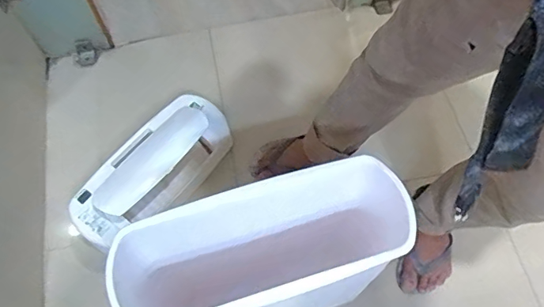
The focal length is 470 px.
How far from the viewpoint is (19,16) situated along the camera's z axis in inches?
48.75

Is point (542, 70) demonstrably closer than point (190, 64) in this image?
Yes

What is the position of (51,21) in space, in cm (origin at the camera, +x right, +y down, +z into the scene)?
(-64.7, -38.6, 138.2)

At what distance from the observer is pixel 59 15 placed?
1.397 metres

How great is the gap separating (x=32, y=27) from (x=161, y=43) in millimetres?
365

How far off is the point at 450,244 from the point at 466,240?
35 millimetres

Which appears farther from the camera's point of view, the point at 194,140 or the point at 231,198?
the point at 194,140

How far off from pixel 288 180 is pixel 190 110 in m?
0.493

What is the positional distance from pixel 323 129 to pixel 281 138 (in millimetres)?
174

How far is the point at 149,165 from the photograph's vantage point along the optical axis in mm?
1020

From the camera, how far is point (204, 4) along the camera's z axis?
1.400 metres

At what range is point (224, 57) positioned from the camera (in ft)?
4.429

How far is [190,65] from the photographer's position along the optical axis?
1.358 m

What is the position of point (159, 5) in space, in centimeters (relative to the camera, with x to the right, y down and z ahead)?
(-32.6, -42.6, 136.4)

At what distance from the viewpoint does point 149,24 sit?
1.341m

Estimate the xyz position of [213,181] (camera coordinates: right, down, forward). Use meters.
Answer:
(-0.142, 0.067, 1.134)

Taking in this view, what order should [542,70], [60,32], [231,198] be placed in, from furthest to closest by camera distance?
[60,32]
[231,198]
[542,70]

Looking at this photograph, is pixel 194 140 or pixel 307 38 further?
pixel 307 38

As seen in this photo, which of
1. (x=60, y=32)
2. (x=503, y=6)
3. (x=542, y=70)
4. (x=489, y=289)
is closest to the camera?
(x=542, y=70)

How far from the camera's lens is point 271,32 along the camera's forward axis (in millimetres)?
1384

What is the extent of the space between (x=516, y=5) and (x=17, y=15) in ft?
3.865

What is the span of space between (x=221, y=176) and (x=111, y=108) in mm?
392

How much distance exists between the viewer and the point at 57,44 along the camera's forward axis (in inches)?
57.07
